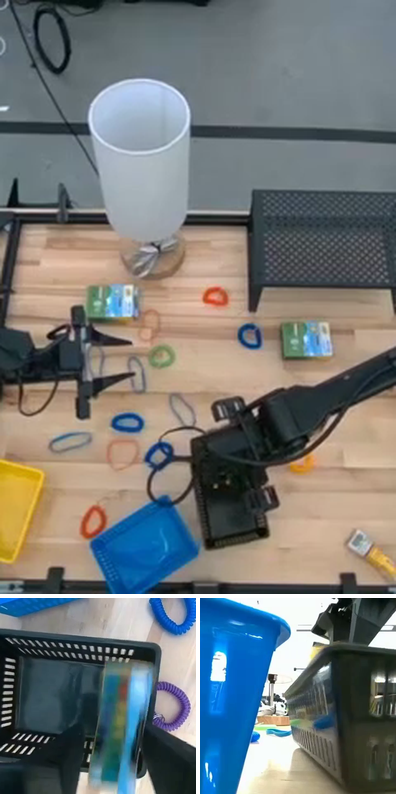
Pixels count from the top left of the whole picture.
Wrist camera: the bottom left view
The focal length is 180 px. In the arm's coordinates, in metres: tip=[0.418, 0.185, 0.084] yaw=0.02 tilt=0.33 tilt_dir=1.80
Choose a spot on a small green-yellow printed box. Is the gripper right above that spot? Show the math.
Small green-yellow printed box: at (119, 720)
Where the gripper would land: (115, 726)
Offset right in the image ≈ 0.001 m
Offset up in the image ≈ 0.007 m
Image right, in the arm's axes = (cos(yaw), sin(yaw)) = (cos(0.02), sin(0.02)) = (1.000, 0.020)
Image up, in the arm's axes = (-sin(yaw), cos(yaw)) = (-0.020, 1.000)
Move = offset right · image right + offset up · image up = 0.001 · (1.000, 0.020) + 0.007 · (-0.020, 1.000) = (0.001, 0.007) m
Target = tip + move = (0.418, 0.185) + (0.001, 0.007) = (0.419, 0.192) m
Distance to move = √(0.001² + 0.007²) = 0.007 m
Lined up (within 0.02 m)? 0.007 < 0.02, so yes
